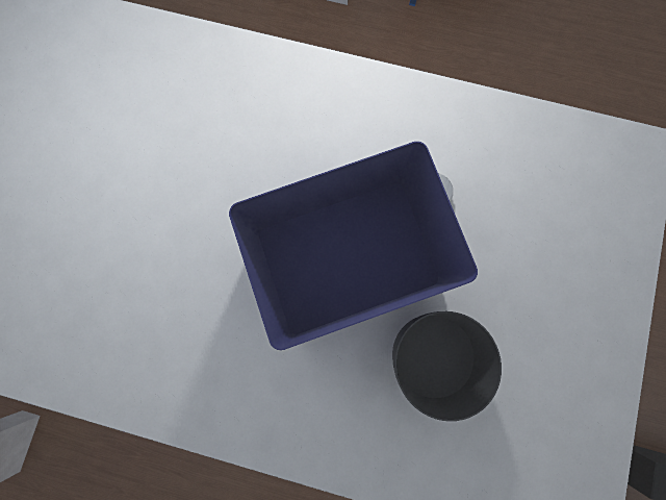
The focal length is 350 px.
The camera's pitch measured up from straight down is 8 degrees.
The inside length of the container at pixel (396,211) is 0.350 meters.
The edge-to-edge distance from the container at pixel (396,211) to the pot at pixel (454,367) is 0.039 meters.
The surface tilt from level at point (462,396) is 82 degrees.
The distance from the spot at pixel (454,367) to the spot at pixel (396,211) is 0.360 meters.
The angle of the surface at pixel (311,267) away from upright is 90 degrees.
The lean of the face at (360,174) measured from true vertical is 0 degrees.
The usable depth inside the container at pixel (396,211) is 0.214 meters.
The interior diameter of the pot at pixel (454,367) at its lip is 0.194 meters.
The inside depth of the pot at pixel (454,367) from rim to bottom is 0.098 meters.
